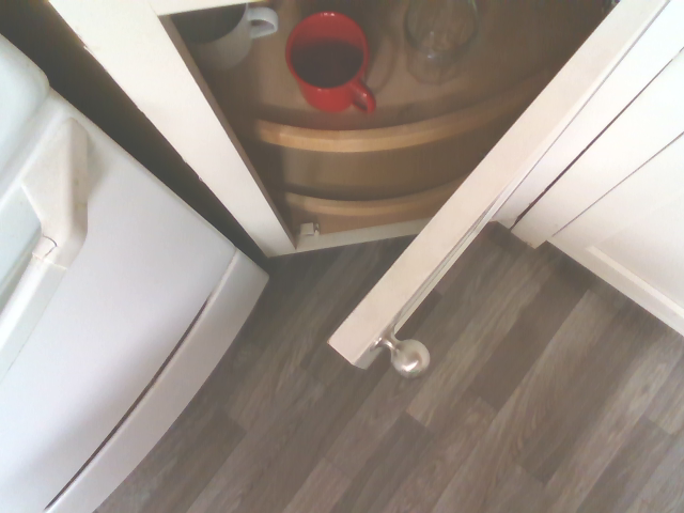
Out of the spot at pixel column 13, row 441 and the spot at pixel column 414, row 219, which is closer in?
spot at pixel column 13, row 441
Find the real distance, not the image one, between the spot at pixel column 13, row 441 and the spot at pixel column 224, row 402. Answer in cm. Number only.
53.6
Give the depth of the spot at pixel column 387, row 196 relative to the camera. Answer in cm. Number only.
104.2
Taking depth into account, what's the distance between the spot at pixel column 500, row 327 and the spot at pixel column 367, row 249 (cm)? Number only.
26.7
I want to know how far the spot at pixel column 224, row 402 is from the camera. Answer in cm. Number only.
111.5
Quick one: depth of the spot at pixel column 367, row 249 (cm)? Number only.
115.1
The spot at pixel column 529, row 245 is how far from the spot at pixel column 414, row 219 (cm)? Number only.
22.3
